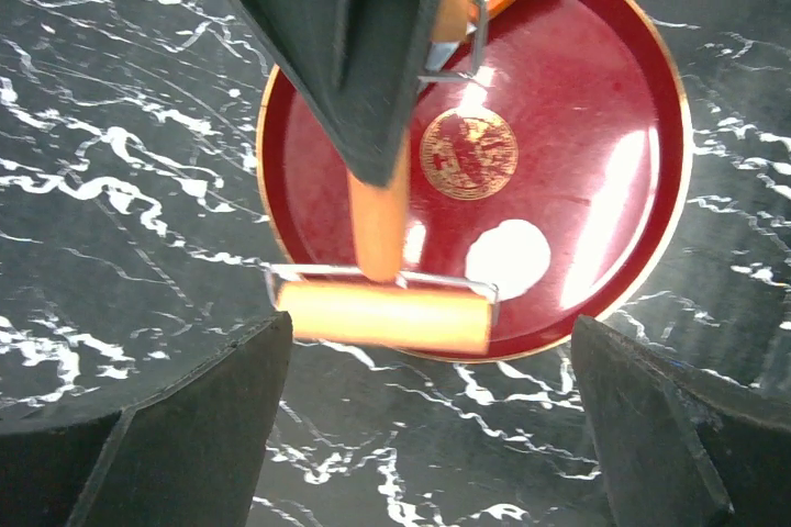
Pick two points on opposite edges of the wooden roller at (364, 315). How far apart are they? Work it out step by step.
Actual span: about 10.5 cm
Endpoints: (277, 309), (490, 324)
Span in pixels = sqrt((490 - 277)^2 + (324 - 309)^2) = 214 px
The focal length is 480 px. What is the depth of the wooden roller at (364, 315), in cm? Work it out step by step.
Distance = focal length * actual span / span in pixels = 480 * 10.5 / 214 = 23.6 cm
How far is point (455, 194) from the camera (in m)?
0.353
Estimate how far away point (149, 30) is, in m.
0.374
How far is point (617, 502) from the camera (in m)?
0.114
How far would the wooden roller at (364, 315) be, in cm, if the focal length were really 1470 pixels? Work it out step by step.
Distance = focal length * actual span / span in pixels = 1470 * 10.5 / 214 = 72.1 cm
